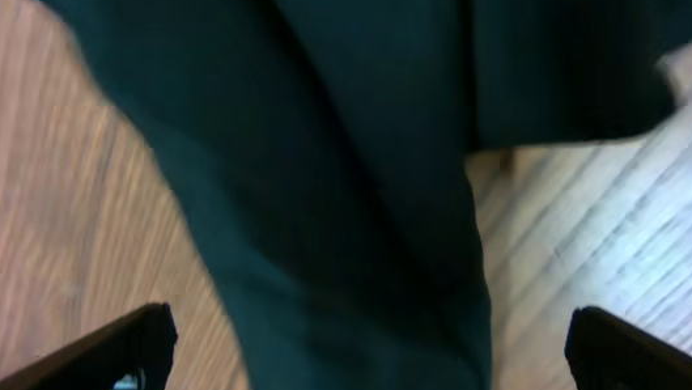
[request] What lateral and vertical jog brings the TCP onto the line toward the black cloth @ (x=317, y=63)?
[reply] Slide 17mm to the left and 47mm up.
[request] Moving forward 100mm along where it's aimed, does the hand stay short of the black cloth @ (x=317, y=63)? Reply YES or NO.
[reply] NO
